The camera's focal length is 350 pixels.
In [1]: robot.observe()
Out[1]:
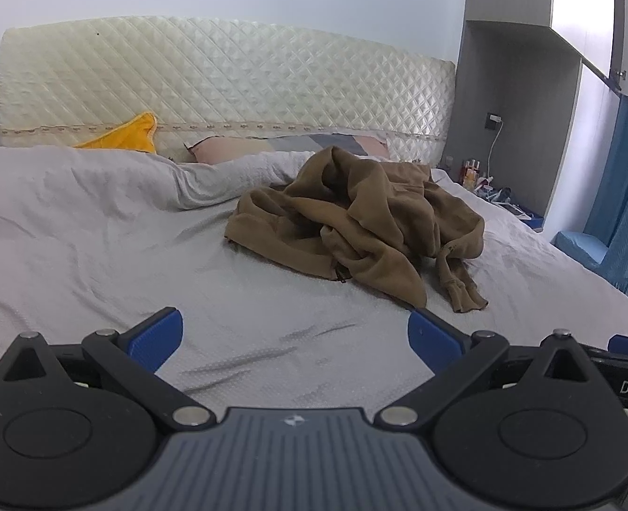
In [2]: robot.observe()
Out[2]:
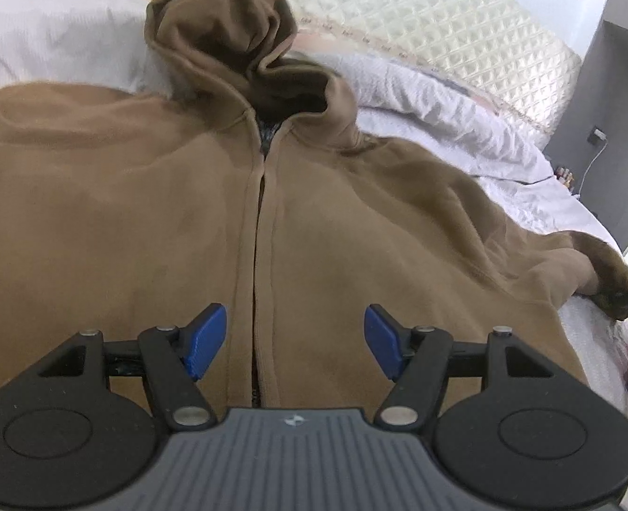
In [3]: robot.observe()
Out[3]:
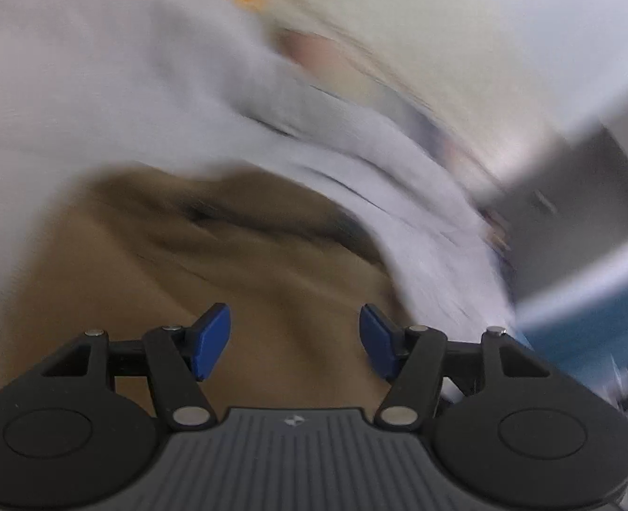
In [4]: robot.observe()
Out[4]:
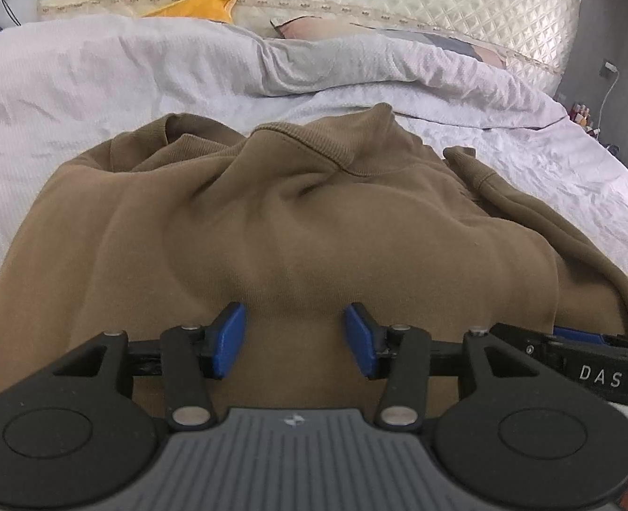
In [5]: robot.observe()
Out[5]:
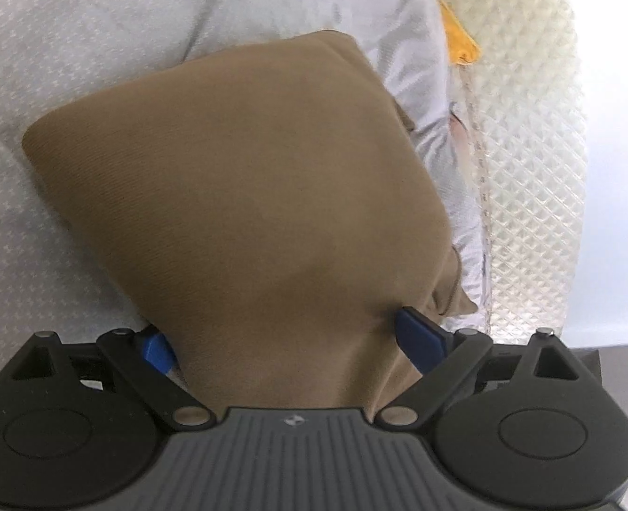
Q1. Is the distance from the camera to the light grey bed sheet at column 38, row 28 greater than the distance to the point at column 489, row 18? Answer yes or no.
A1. No

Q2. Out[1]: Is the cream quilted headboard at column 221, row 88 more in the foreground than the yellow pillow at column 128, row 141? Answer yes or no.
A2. No

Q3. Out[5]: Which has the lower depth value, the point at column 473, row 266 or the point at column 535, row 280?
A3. The point at column 473, row 266

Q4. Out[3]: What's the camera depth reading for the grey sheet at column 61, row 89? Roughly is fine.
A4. About 33 cm

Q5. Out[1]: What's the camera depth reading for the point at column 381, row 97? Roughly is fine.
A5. About 125 cm

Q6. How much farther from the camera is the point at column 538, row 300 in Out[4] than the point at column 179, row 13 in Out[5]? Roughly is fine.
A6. 3 cm

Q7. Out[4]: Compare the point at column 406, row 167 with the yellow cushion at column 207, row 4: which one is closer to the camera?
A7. The point at column 406, row 167

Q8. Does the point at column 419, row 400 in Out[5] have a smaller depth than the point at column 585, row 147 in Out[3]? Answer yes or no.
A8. Yes

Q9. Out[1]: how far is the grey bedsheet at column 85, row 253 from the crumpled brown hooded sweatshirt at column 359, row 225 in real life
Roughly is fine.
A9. About 53 cm

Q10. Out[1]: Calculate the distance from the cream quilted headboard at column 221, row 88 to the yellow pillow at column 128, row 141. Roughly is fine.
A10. About 35 cm

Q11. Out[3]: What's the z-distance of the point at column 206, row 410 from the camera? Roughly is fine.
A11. About 6 cm

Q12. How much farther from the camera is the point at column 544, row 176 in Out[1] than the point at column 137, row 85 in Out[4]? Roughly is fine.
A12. 89 cm

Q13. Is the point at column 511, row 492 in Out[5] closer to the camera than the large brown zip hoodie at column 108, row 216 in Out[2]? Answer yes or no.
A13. Yes

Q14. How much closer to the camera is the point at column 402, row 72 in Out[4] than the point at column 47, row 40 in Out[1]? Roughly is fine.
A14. 11 cm

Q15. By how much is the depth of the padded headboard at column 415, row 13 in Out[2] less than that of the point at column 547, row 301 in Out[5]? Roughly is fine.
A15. 42 cm

